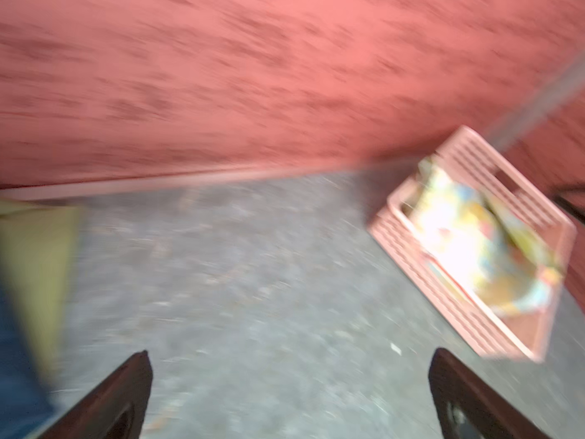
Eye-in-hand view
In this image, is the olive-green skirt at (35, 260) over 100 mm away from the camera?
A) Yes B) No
A
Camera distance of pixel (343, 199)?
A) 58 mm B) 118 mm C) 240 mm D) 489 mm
D
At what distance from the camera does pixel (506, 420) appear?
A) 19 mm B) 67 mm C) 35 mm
B
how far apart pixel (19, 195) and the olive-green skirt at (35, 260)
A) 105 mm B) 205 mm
A
